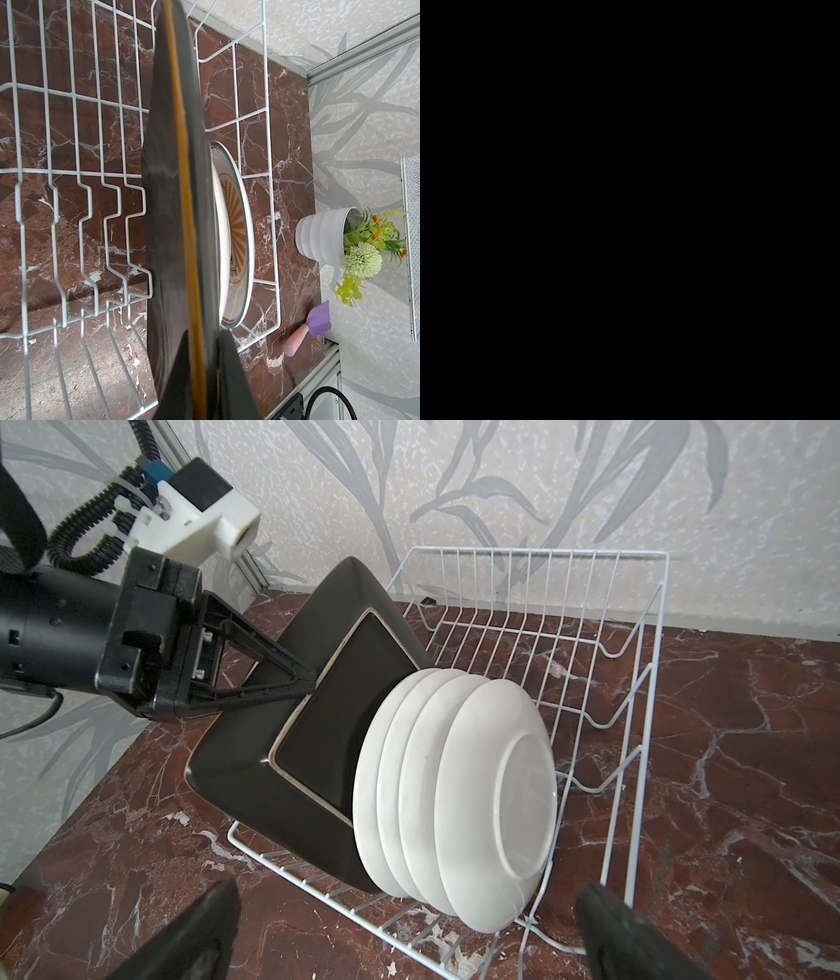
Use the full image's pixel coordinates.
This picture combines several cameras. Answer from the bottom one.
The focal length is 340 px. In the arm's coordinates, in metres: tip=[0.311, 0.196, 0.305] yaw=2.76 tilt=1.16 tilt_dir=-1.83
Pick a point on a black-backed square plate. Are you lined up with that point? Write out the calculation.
Black-backed square plate: at (266, 773)
Where the gripper would land if lowered vertically: (482, 963)
Offset right in the picture ≈ -0.105 m
Offset up in the picture ≈ 0.083 m
Picture right, in the arm's axes = (cos(yaw), sin(yaw)) = (cos(2.76), sin(2.76)) = (-0.928, 0.372)
Picture up, in the arm's axes = (-sin(yaw), cos(yaw)) = (-0.372, -0.928)
Move = offset right × picture right + offset up × picture up = -0.105 × (-0.928, 0.372) + 0.083 × (-0.372, -0.928) = (0.067, -0.116) m
New position = tip + move = (0.311, 0.196) + (0.067, -0.116) = (0.378, 0.080) m
Length of the move = √(0.067² + (-0.116)²) = 0.134 m
Lined up (within 0.02 m)? 0.134 ≥ 0.02, so no
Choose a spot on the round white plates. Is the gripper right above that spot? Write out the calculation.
Round white plates: at (481, 796)
Where the gripper would land if lowered vertically: (482, 963)
Offset right in the picture ≈ 0.023 m
Offset up in the picture ≈ 0.084 m
Picture right, in the arm's axes = (cos(yaw), sin(yaw)) = (cos(2.76), sin(2.76)) = (-0.928, 0.372)
Picture up, in the arm's axes = (-sin(yaw), cos(yaw)) = (-0.372, -0.928)
Move = offset right × picture right + offset up × picture up = 0.023 × (-0.928, 0.372) + 0.084 × (-0.372, -0.928) = (-0.053, -0.069) m
New position = tip + move = (0.311, 0.196) + (-0.053, -0.069) = (0.258, 0.127) m
Length of the move = √((-0.053)² + (-0.069)²) = 0.087 m
Lined up (within 0.02 m)? 0.087 ≥ 0.02, so no
